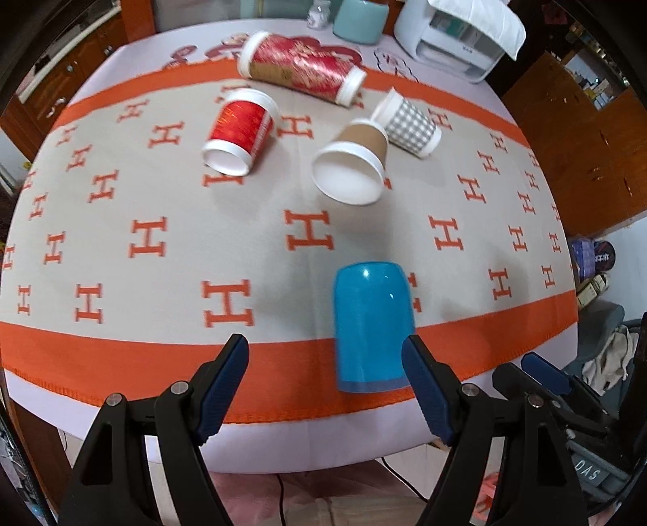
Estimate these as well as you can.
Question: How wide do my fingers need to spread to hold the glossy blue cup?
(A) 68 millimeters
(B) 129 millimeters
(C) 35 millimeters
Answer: (A)

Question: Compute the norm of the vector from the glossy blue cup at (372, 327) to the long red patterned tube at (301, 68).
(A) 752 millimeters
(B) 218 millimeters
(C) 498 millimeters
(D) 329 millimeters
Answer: (D)

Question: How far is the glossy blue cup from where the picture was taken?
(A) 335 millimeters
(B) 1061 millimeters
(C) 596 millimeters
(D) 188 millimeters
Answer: (D)

